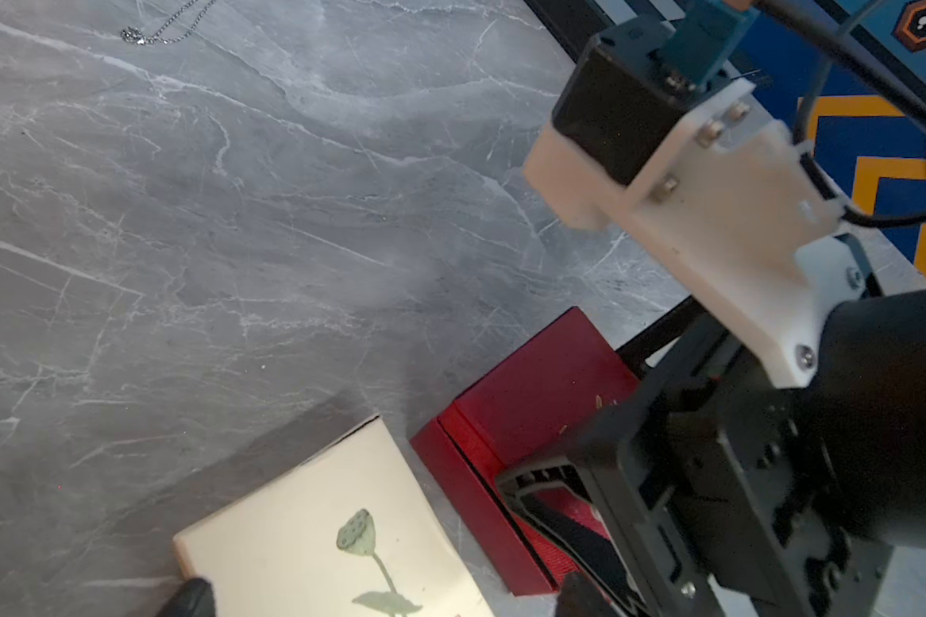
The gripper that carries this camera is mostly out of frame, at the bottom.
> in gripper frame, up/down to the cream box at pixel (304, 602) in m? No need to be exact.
down by 0.08
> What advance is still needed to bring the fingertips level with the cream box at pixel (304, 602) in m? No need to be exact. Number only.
0.06
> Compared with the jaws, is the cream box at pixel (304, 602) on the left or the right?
left
